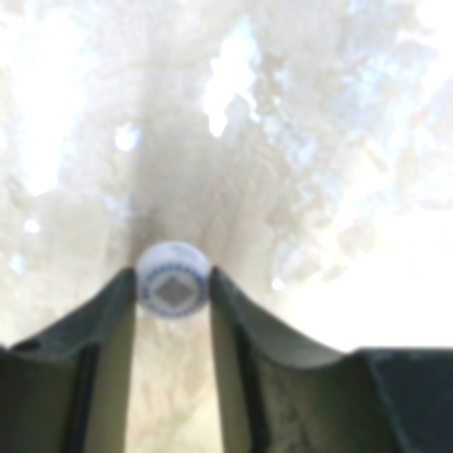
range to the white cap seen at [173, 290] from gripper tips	1.1 cm
